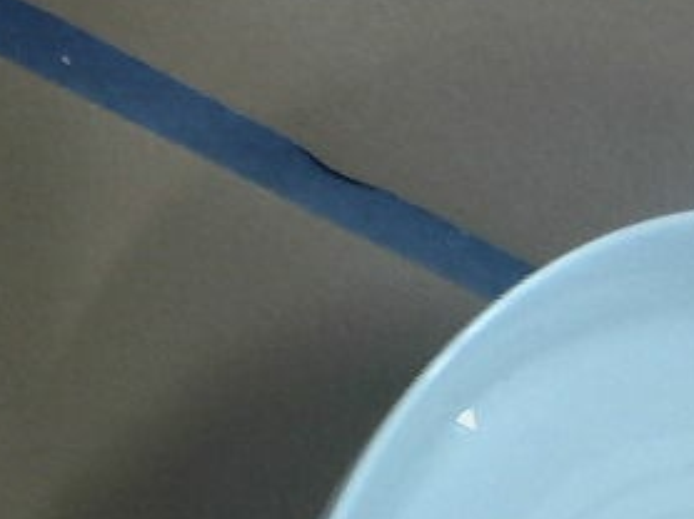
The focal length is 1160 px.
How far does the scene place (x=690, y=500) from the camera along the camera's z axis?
0.210 m

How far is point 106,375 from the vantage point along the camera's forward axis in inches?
7.23

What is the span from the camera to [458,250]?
21.9 cm

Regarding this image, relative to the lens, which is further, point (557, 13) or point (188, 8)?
point (557, 13)

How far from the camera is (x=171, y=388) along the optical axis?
0.622 feet

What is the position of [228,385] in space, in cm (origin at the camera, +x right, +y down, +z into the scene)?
(-2.0, 2.1, 19.5)

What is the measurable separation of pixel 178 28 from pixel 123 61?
0.44 inches

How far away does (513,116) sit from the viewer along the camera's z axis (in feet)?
0.736

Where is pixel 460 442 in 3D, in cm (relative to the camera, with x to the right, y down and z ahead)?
(1.8, 2.9, 18.8)

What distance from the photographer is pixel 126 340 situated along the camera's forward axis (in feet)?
0.608

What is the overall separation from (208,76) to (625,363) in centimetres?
8.4

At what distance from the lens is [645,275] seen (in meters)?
0.196

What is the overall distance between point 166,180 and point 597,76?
93mm

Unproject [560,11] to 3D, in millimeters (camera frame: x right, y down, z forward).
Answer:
(40, -47, 229)

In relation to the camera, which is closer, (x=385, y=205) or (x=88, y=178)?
(x=88, y=178)

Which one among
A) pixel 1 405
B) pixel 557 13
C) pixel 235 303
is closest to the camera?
pixel 1 405

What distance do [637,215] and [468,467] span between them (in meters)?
0.077

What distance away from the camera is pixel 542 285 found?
186 mm

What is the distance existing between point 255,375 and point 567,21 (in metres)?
0.093

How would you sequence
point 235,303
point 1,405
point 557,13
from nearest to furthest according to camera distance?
1. point 1,405
2. point 235,303
3. point 557,13

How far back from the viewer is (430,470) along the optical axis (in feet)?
0.610

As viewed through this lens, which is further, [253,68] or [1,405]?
[253,68]

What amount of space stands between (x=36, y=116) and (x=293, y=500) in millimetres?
79
